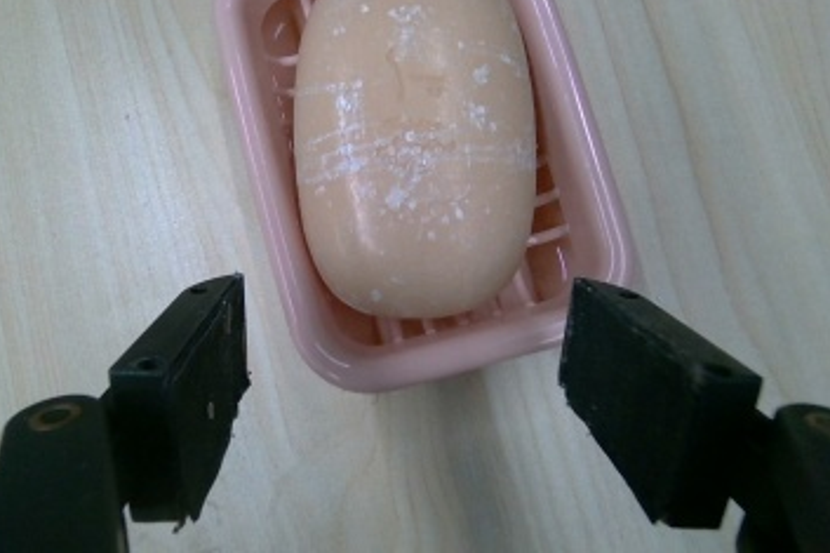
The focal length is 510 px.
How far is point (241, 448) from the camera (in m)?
0.15
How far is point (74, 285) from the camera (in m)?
0.16
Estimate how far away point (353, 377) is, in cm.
12.1
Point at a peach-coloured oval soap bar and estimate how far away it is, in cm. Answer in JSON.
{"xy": [415, 111], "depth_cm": 11.4}
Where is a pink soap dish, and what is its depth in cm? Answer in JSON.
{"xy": [375, 354], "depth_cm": 12.2}
